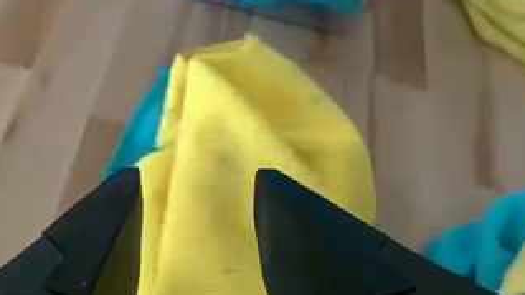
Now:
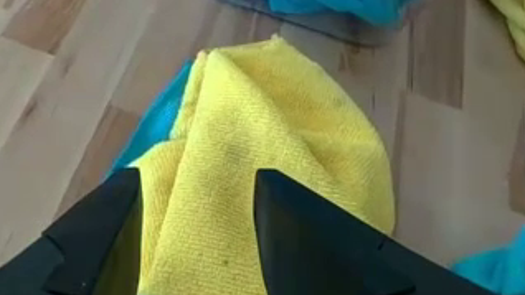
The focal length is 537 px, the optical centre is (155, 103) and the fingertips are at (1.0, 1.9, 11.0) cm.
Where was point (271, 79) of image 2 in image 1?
[250, 81]
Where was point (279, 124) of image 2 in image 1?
[263, 126]
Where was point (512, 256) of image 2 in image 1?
[483, 230]
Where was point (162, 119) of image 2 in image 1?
[146, 125]
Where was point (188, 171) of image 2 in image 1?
[181, 181]
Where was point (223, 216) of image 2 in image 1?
[219, 225]
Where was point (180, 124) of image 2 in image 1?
[166, 131]
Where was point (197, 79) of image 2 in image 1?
[178, 86]
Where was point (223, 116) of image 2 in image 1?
[209, 122]
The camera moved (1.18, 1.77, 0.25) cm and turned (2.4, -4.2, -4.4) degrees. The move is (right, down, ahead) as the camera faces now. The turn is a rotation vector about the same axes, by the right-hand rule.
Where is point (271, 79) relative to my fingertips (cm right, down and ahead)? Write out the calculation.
In image 1: (250, 81)
Lens distortion: small
Without the rotation = (250, 81) rotated by (-2.4, 4.2, 4.4) degrees = (292, 112)
Shift in y = 112 - 79 = 33 px
Pixels from centre = 112 - 103 = 9 px
Depth = (focal length * move down - pixels from centre * move ahead) / shift = (537 * 1.77 - 9 * 0.25) / 33 = (950.49 - 2.25) / 33 = 948.24 / 33 = 28.7 cm
Right of the camera = (x - centre x) * depth / focal length = (271 - 155) * 28.7 / 537 = 6.2 cm
Down from the camera = (y - centre y) * depth / focal length = (79 - 103) * 28.7 / 537 = -1.3 cm
From the fingertips = (right, down, depth) - fingertips = (6.2, -1.3, 28.7) - (1.0, 1.9, 11.0) = (5.2, -3.2, 17.7) cm
Between the fingers? no
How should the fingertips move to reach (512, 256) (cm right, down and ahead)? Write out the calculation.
In image 1: (483, 230)
Lens distortion: small
Without the rotation = (483, 230) rotated by (-2.4, 4.2, 4.4) degrees = (532, 289)
Shift in y = 289 - 256 = 33 px
Pixels from centre = 289 - 103 = 186 px
Depth = (focal length * move down - pixels from centre * move ahead) / shift = (537 * 1.77 - 186 * 0.25) / 33 = (950.49 - 46.5) / 33 = 903.99 / 33 = 27.4 cm
Right of the camera: about 18.5 cm
Down from the camera: about 7.9 cm
From the fingertips = (right, down, depth) - fingertips = (18.5, 7.9, 27.4) - (1.0, 1.9, 11.0) = (17.5, 6.0, 16.4) cm
Between the fingers? no
